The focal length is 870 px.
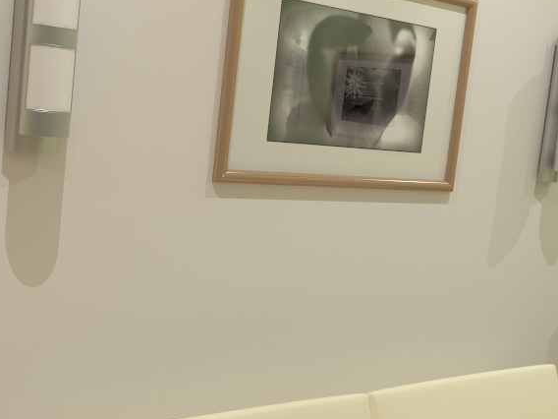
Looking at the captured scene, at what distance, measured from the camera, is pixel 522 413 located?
3005mm

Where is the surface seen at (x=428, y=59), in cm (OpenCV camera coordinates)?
(52, -52, 298)

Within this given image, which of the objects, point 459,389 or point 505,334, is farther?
point 505,334

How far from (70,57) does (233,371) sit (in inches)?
43.8

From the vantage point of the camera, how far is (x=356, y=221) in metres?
2.93

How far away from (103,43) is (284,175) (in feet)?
2.25

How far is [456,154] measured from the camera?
3.11 meters

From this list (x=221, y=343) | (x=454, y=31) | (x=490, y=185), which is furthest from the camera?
(x=490, y=185)

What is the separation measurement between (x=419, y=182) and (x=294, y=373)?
2.58 ft

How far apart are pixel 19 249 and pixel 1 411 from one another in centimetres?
43

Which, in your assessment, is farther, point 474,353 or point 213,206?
point 474,353

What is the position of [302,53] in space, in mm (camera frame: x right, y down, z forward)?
(72, -480, 2685)

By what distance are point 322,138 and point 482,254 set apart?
36.4 inches

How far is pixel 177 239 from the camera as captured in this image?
2556 mm

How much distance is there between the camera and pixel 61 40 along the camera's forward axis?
83.8 inches

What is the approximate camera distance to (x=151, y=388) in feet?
8.51

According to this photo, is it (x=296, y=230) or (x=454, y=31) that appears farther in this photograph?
(x=454, y=31)

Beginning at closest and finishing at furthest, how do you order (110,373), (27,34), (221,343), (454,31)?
(27,34) < (110,373) < (221,343) < (454,31)

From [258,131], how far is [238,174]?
0.15 metres

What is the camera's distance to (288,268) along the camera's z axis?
9.18 feet

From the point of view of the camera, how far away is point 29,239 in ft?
7.60

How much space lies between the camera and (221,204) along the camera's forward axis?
2619mm

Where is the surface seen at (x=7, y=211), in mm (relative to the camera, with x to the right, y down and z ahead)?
(-683, 6, 2270)
